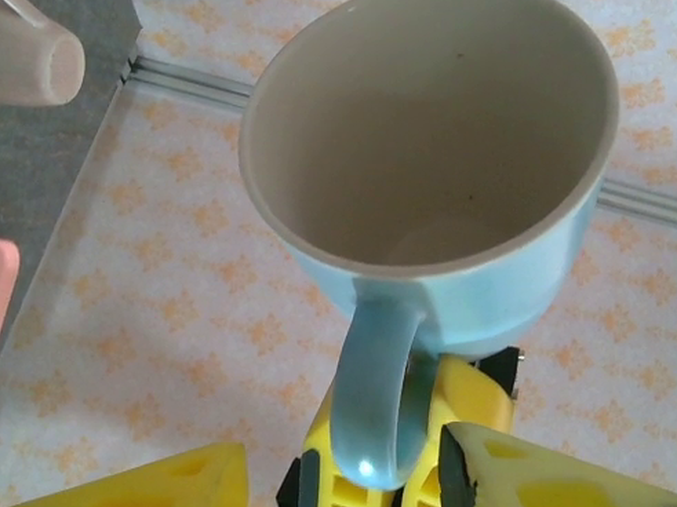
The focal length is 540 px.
The image puts the point at column 309, row 325 at a depth of 75 cm.
From the viewpoint of this photo, the point at column 534, row 251 is 11 cm away.
The distance from the point at column 287, row 99 to the point at column 222, row 105 is 73 cm.
The straight-line distance between the point at column 408, row 244 and the point at column 534, row 251 is 8 cm.
The point at column 415, row 419 has a depth from the camera of 14 cm.
The point at column 222, row 105 sits 83 cm from the camera.
Given the point at column 408, row 244 and the point at column 559, row 398, the farther one from the lens is the point at column 559, row 398.
From the viewpoint of this photo, the point at column 287, row 99 is 14 cm away.
